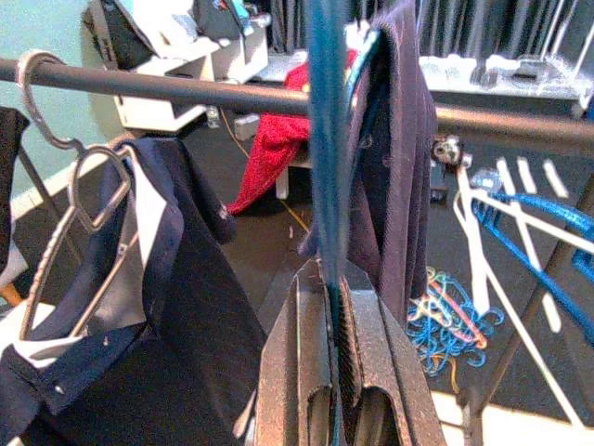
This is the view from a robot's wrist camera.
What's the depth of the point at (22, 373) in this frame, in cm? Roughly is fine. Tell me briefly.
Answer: Estimated at 33 centimeters.
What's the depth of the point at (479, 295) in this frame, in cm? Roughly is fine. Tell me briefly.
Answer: Estimated at 128 centimeters.
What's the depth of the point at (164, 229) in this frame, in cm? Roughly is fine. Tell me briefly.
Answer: Estimated at 40 centimeters.
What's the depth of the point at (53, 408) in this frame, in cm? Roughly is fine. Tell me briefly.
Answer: Estimated at 34 centimeters.
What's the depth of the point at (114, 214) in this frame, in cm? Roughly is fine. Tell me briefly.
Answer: Estimated at 39 centimeters.
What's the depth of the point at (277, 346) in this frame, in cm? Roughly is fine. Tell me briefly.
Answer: Estimated at 8 centimeters.
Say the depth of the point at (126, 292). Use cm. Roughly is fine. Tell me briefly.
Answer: The depth is 40 centimeters.
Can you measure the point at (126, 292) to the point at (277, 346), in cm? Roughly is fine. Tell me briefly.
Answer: 37 centimeters
